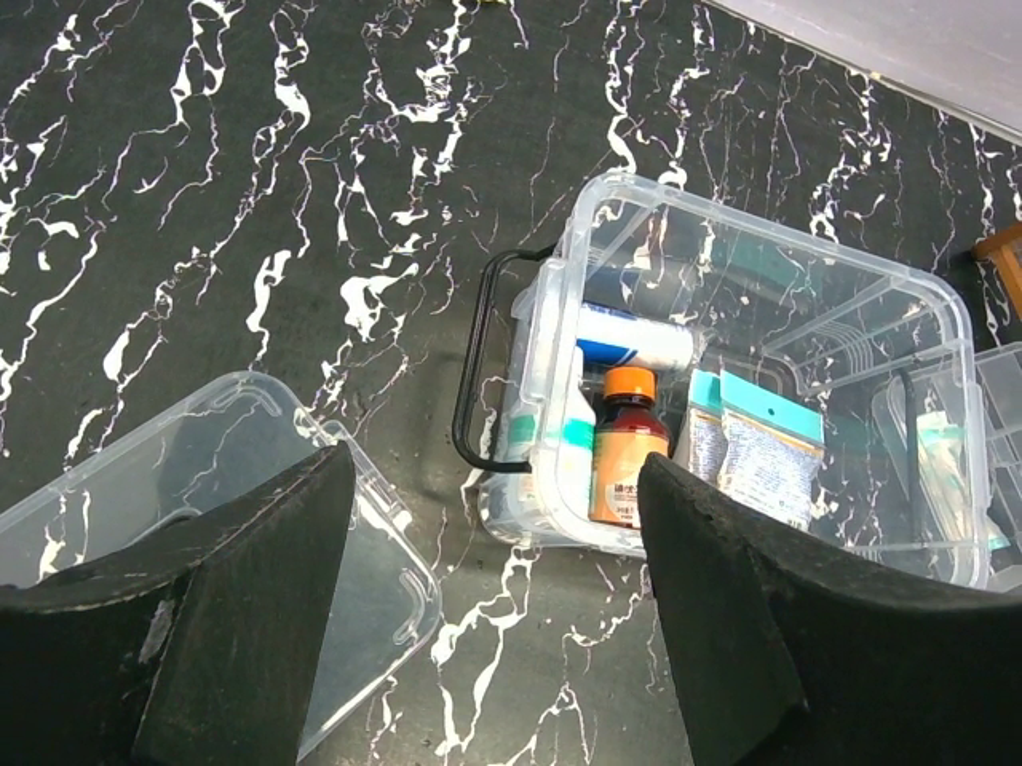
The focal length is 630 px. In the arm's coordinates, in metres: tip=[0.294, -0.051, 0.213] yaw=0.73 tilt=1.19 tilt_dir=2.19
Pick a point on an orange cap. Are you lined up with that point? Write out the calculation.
Orange cap: at (623, 379)
Going straight down, the gripper lands at: (393, 531)
Gap right in the picture ≈ 0.119 m
Gap up in the picture ≈ 0.085 m
Picture right, in the arm's axes = (cos(yaw), sin(yaw)) = (cos(0.73), sin(0.73)) = (0.745, 0.667)
Picture up, in the arm's axes = (-sin(yaw), cos(yaw)) = (-0.667, 0.745)
Move = gap right * picture right + gap up * picture up = 0.119 * (0.745, 0.667) + 0.085 * (-0.667, 0.745) = (0.032, 0.143) m
New position = tip + move = (0.294, -0.051) + (0.032, 0.143) = (0.326, 0.092) m
Length of the move = sqrt(0.032^2 + 0.143^2) = 0.147 m
Lined up (within 0.02 m)? 0.147 >= 0.02, so no
